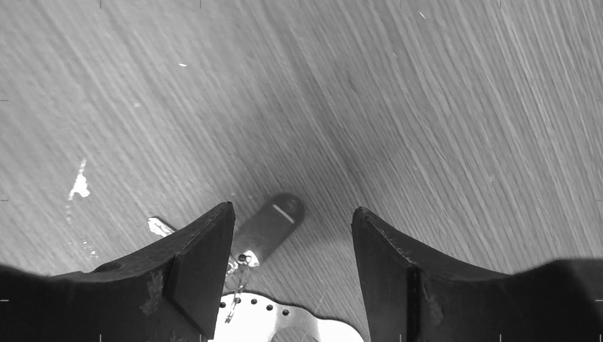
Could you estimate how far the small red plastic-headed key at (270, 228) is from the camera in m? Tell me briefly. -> 0.163 m from the camera.
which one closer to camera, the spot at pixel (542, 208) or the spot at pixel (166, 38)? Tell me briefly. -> The spot at pixel (166, 38) is nearer.
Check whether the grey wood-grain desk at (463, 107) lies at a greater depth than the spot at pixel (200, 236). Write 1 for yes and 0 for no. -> 1
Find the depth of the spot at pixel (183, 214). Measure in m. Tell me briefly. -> Around 0.163 m.
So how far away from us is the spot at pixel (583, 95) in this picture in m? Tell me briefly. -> 0.157 m from the camera.
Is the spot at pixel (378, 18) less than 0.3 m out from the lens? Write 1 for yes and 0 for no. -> 1
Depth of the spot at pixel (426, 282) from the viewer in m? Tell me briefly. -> It's 0.065 m away.
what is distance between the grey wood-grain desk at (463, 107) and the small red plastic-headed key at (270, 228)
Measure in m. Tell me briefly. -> Estimated: 0.117 m.
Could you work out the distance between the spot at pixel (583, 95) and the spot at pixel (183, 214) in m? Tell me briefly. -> Somewhere around 0.217 m.
